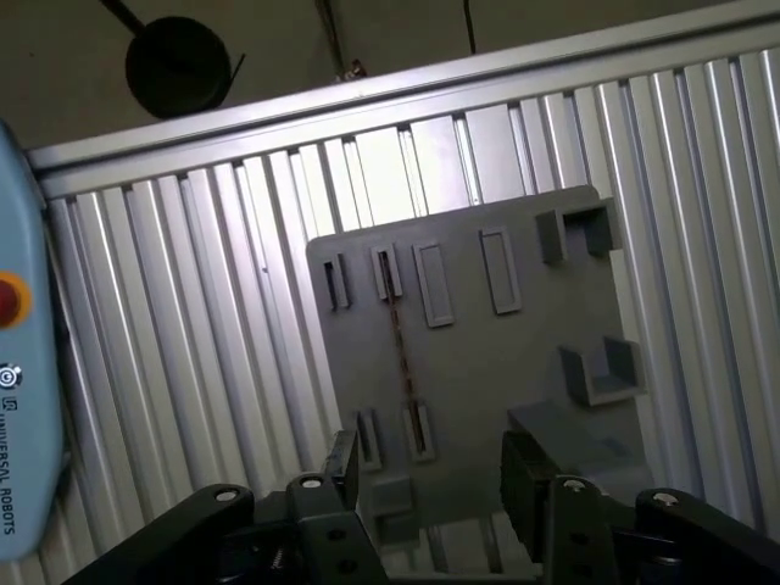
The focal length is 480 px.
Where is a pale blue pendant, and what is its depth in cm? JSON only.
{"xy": [18, 401], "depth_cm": 30.7}
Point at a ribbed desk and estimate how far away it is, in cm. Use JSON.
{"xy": [183, 343], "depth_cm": 34.0}
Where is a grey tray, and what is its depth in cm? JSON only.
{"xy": [488, 365], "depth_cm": 33.5}
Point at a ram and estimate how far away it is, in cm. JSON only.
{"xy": [397, 345], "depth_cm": 33.2}
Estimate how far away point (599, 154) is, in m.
0.34
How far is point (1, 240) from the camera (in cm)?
30.2
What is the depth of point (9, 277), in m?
0.30
